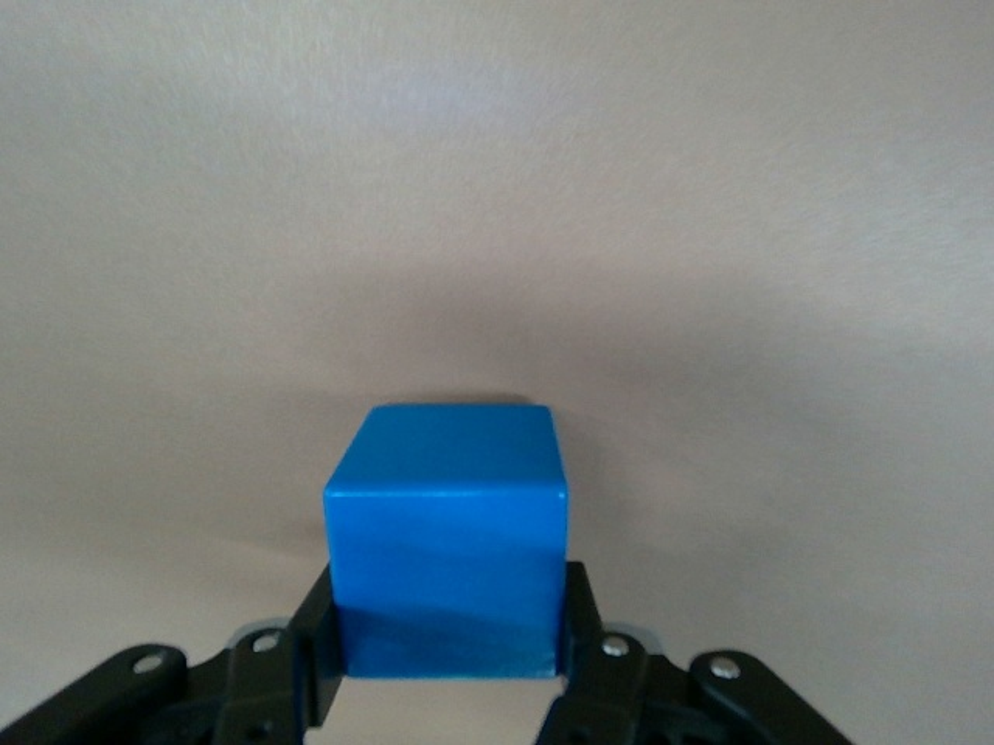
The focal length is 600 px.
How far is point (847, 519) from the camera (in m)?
0.179
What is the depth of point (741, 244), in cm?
15.6
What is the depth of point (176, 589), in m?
0.193
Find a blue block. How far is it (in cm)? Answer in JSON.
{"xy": [446, 500], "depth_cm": 12.3}
